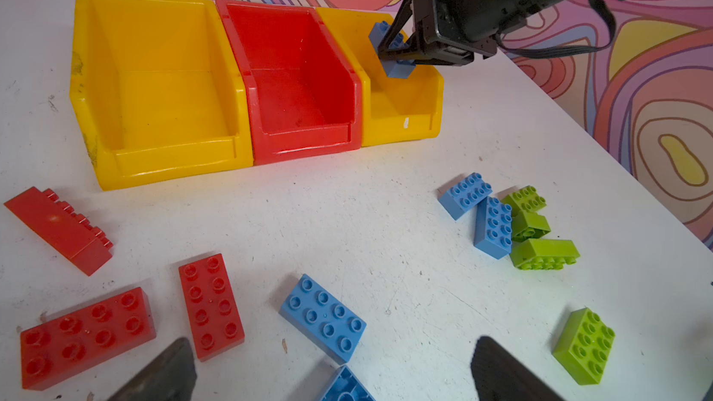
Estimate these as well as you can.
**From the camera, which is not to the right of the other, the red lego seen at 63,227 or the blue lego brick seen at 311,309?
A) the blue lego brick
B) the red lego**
B

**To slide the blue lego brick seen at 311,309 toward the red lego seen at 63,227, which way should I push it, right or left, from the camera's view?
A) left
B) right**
A

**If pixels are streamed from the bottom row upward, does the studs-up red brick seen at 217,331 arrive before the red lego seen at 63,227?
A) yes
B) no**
A

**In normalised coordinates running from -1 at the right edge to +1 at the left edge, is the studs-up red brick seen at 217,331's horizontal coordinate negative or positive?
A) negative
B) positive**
B

